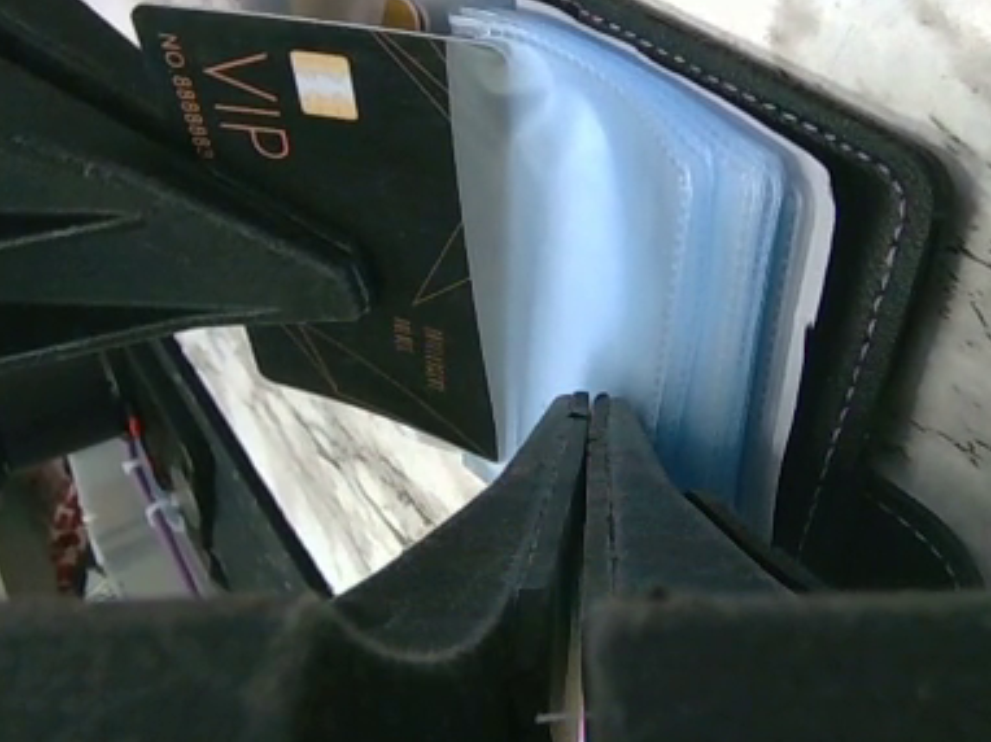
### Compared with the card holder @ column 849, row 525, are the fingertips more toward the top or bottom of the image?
Top.

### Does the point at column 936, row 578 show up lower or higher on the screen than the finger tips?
Lower.

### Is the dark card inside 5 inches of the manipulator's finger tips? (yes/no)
Yes.

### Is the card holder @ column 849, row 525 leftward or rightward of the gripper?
Right.

